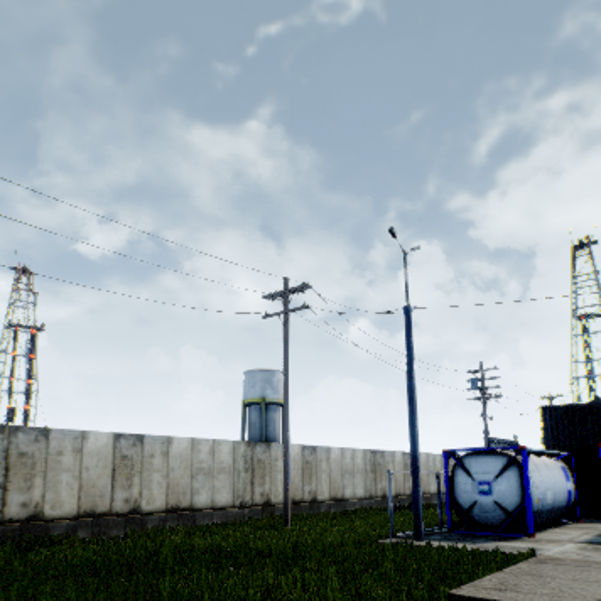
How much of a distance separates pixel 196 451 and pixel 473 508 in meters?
11.0

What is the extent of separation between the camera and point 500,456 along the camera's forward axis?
18.6 m

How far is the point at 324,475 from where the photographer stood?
92.2 ft

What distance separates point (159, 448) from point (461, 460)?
11.4m

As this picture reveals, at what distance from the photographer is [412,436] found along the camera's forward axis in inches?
683

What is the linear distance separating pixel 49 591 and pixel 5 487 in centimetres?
849

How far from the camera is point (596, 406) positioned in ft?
97.9

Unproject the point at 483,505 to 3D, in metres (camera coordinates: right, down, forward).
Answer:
(6.42, 7.30, 18.32)

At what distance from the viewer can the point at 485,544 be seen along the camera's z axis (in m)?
15.5

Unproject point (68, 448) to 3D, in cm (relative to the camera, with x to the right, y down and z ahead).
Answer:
(-780, 504, 1737)

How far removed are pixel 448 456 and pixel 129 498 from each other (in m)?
11.8

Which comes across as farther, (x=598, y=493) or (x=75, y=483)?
(x=598, y=493)

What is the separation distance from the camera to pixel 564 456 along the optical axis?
22.8 metres

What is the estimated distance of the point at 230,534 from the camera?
16.5m

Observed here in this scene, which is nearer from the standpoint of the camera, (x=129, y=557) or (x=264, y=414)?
(x=129, y=557)

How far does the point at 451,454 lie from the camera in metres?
19.6

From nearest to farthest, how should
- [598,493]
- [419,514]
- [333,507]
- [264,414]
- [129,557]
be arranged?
[129,557], [419,514], [598,493], [333,507], [264,414]

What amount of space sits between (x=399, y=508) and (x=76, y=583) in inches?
926

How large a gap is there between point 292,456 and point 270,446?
5.70ft

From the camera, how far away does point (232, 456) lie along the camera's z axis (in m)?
23.1

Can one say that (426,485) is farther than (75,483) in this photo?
Yes

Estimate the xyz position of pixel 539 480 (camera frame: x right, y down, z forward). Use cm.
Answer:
(855, 655, 1888)

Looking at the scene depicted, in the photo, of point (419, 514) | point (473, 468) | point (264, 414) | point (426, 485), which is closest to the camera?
point (419, 514)
